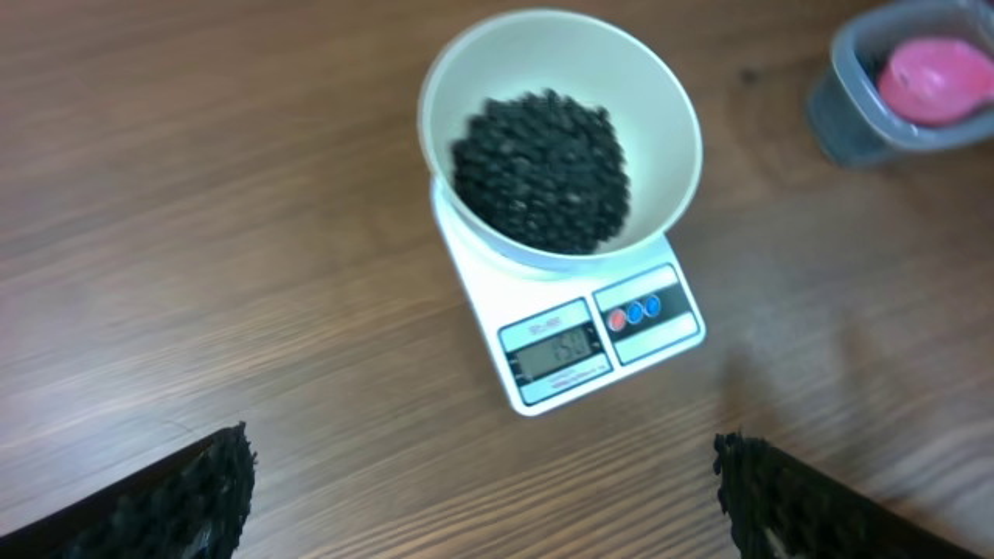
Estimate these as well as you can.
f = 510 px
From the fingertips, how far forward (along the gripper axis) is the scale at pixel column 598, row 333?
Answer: 227 mm
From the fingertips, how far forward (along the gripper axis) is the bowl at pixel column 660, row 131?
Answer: 275 mm
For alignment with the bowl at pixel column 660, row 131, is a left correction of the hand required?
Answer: no
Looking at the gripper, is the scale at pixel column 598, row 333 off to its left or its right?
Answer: right
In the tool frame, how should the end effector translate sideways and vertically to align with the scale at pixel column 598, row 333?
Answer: 69 mm right, 114 mm down
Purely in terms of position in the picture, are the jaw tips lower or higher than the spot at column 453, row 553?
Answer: higher
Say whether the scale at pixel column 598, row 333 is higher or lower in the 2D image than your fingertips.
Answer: higher
